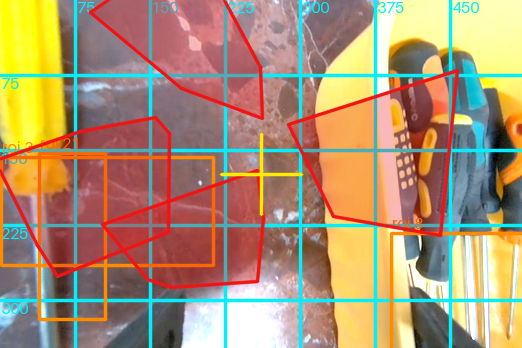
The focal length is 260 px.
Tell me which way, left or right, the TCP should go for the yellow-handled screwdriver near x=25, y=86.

Left

